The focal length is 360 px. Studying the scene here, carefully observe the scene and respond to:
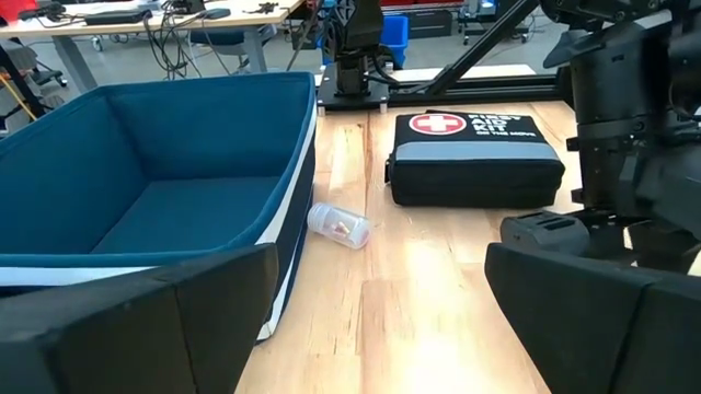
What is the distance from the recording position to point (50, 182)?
0.348 metres

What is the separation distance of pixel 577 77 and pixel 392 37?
193.3cm

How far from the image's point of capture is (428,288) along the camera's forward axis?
1.055 ft

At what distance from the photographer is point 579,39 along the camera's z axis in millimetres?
240

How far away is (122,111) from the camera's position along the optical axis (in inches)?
17.17

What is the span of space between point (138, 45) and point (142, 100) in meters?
3.923

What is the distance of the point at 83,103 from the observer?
0.398 meters

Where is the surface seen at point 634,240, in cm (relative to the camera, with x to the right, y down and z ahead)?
(21.2, 3.0, 26.4)

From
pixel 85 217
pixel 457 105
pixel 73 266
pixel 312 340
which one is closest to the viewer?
pixel 73 266

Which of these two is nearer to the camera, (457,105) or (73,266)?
(73,266)

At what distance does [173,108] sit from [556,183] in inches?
17.67

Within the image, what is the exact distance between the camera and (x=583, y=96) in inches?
9.41

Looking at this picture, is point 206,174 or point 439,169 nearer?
point 439,169

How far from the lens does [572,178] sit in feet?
1.410

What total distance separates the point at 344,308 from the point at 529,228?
0.166 metres

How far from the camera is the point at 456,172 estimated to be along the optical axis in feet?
1.218

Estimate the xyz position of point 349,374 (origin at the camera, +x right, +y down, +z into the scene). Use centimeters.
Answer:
(-0.3, 13.1, 26.6)

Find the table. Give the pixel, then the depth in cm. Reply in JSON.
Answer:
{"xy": [439, 296], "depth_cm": 31.4}
